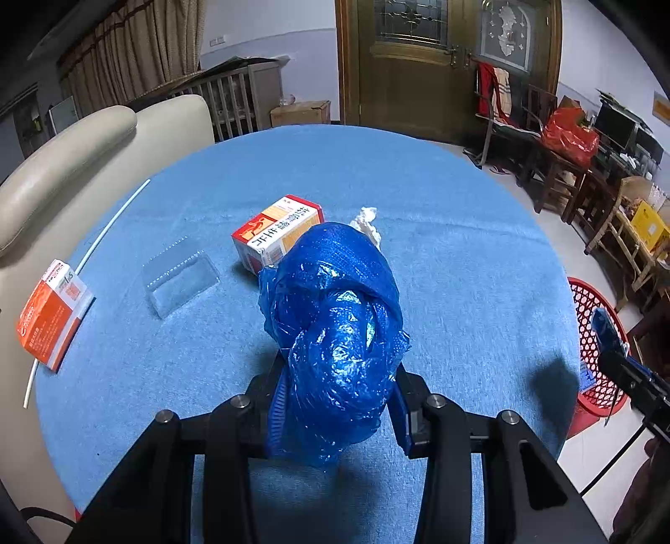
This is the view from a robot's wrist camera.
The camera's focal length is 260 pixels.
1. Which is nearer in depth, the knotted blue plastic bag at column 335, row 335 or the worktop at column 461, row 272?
knotted blue plastic bag
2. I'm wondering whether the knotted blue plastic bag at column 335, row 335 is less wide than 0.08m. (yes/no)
yes
